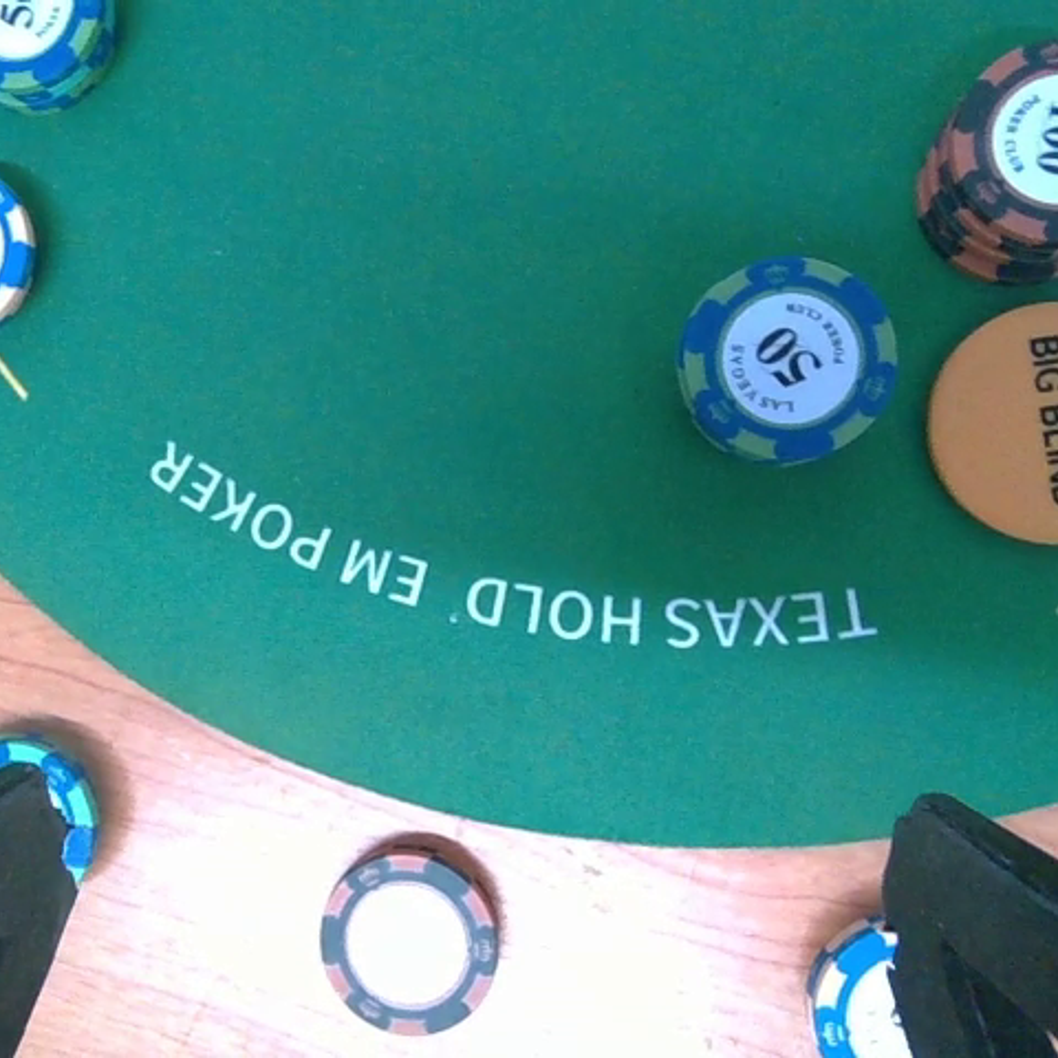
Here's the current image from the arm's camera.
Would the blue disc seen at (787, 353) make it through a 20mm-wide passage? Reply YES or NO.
NO
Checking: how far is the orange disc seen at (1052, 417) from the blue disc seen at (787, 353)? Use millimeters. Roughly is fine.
roughly 57mm
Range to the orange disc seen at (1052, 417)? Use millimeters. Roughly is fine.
Somewhere near 172mm.
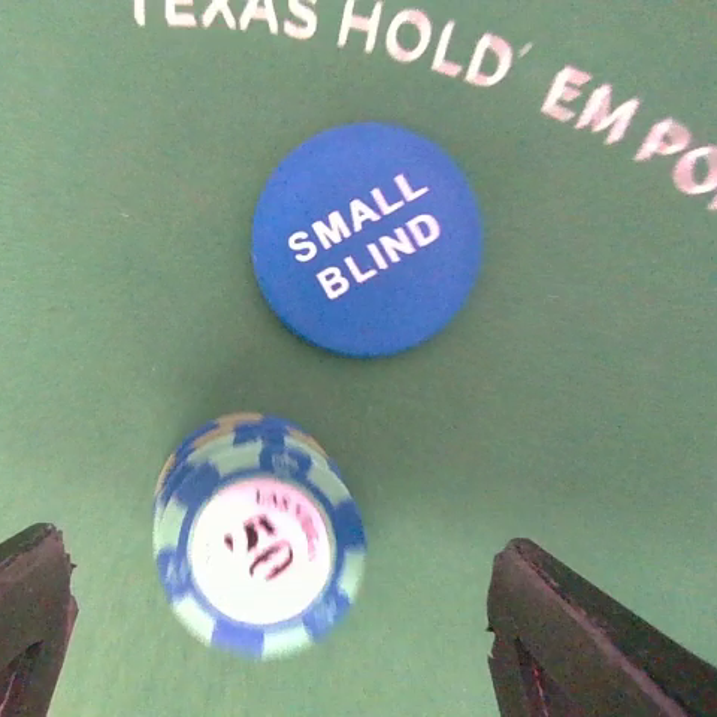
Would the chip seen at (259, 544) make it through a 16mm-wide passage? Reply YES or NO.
NO
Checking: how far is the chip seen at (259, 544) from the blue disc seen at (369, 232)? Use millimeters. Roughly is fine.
roughly 66mm
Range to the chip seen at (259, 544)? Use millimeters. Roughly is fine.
Somewhere near 111mm.
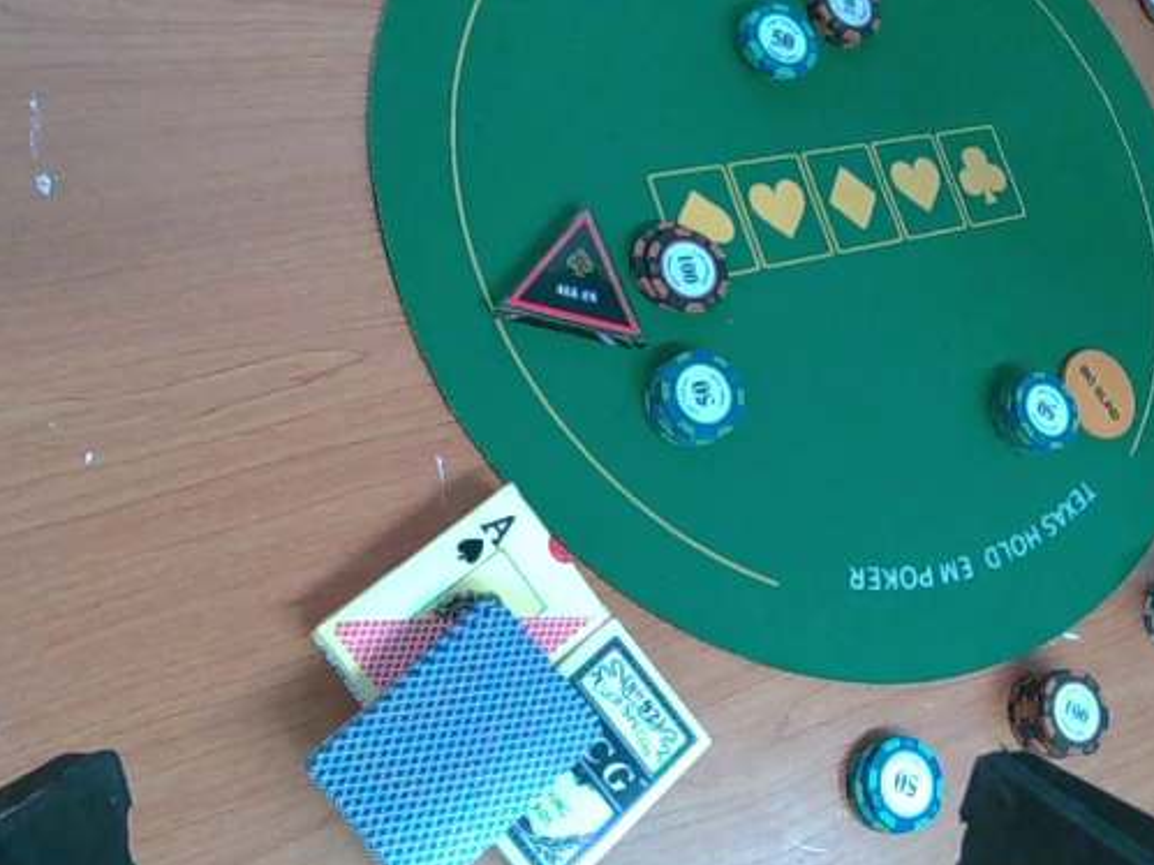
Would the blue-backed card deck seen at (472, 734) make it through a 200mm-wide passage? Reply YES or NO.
YES
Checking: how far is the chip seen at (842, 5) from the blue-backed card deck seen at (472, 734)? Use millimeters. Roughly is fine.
roughly 413mm
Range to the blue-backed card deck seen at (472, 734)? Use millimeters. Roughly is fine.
Somewhere near 311mm.
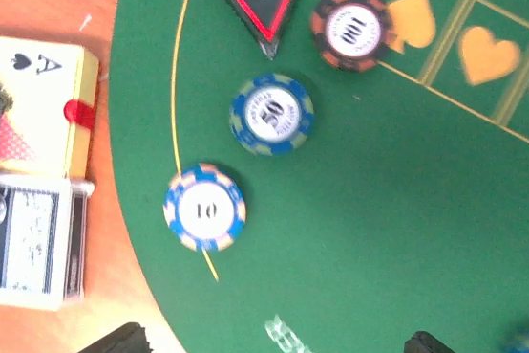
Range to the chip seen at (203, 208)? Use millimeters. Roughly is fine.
Somewhere near 191mm.
